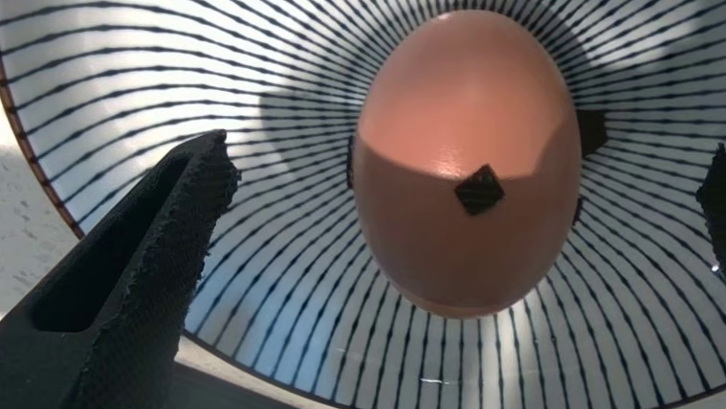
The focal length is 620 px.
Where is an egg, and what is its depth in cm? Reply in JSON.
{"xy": [466, 164], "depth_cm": 10.3}
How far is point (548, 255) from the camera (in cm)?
11.7
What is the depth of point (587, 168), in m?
0.146
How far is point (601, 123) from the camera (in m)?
0.139
